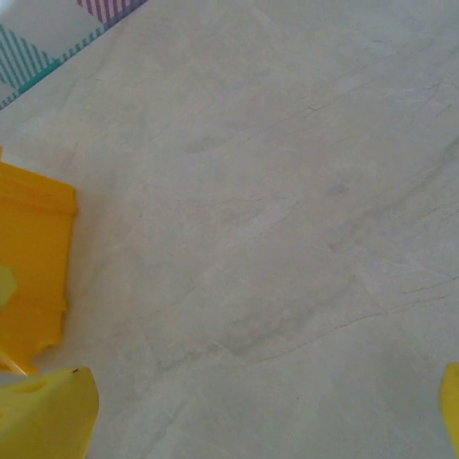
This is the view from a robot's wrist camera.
forward end effector travel left to the orange bin at pixel (18, 257) ... 7.9 inches
the orange bin at pixel (18, 257) left or right of hand ... left
